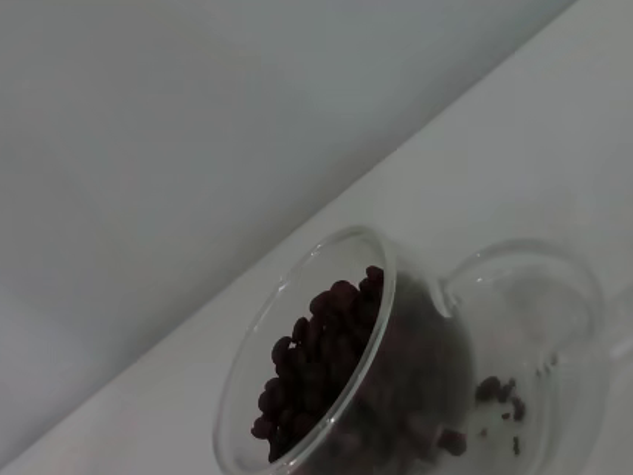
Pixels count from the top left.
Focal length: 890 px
Operator: Could you figure out which of the surface at column 8, row 347 and the surface at column 211, row 105 is farther away?
Robot: The farther one is the surface at column 8, row 347.
